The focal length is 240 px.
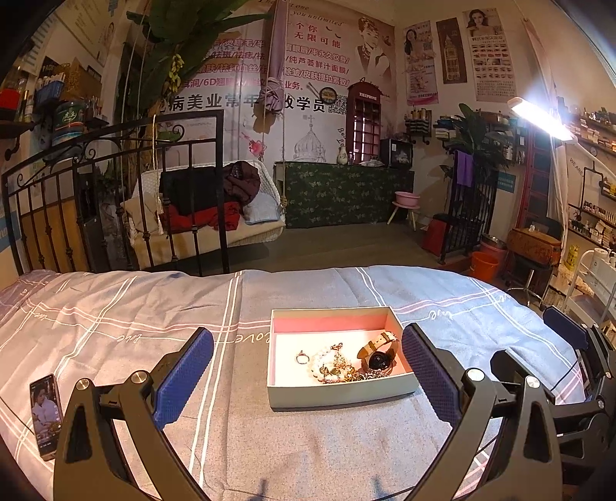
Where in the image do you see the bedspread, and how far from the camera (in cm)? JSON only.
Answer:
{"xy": [116, 308], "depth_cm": 39.7}

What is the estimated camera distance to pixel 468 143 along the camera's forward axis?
191.5 cm

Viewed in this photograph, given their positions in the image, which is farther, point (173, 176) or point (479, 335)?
point (173, 176)

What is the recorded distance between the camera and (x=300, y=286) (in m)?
0.534

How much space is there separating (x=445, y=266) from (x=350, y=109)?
7.794ft

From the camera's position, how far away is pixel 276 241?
2.287 metres

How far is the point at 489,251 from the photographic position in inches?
72.13

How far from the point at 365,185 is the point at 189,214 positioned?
2.147 metres

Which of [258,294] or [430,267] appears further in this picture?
[430,267]

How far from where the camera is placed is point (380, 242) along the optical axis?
234.8 cm

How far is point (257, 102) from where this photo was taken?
7.454ft

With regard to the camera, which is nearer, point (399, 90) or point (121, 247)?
point (121, 247)

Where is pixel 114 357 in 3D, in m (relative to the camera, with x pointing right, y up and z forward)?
(-0.333, -0.168, 0.280)

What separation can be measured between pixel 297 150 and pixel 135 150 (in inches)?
90.62

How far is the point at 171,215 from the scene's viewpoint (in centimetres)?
133.6

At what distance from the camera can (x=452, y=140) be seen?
2116mm

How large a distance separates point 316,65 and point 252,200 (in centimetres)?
223.5

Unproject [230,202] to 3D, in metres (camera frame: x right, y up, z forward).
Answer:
(-0.550, 0.406, 1.580)
